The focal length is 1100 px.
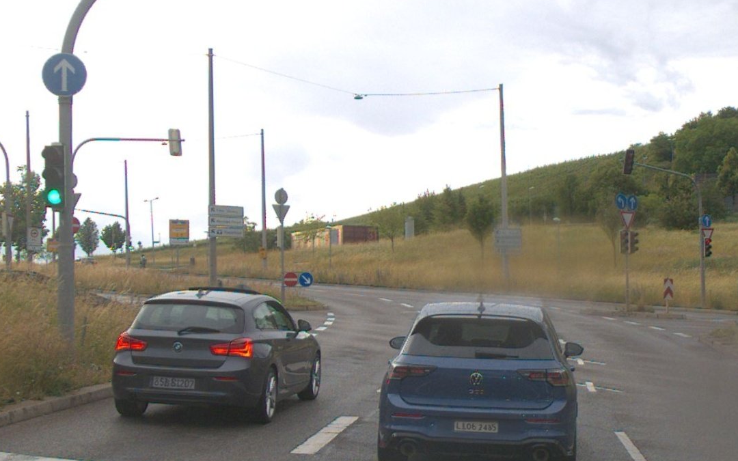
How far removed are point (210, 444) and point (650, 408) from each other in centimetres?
671

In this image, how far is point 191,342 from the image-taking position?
11851mm

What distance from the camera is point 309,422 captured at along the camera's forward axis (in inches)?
504

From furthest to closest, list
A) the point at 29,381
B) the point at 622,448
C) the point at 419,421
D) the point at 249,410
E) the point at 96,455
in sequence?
the point at 29,381
the point at 249,410
the point at 622,448
the point at 96,455
the point at 419,421

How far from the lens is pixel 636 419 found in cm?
1378

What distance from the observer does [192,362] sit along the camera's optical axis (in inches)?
464

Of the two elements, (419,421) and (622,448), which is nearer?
(419,421)

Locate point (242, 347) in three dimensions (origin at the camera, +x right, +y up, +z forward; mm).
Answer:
(-1369, -1210, 12000)

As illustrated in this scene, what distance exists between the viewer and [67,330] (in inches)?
606

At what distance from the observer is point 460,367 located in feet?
29.1

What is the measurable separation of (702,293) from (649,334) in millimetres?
22258

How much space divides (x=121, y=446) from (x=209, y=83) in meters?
47.4

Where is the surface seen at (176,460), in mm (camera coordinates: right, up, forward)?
(-1711, -1961, 9900)

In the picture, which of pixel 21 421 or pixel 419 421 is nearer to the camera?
pixel 419 421

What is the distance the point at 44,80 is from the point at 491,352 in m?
8.72

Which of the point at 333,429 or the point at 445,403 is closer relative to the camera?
the point at 445,403

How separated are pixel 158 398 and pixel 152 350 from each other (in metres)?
0.49

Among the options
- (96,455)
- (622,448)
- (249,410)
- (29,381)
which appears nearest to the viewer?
(96,455)

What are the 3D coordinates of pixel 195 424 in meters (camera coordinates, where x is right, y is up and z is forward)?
(-1.92, -2.05, 12.25)

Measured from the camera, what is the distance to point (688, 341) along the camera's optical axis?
27388 mm

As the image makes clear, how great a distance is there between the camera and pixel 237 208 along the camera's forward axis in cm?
5680

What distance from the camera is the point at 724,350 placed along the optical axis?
2485cm

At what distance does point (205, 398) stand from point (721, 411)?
7215 mm
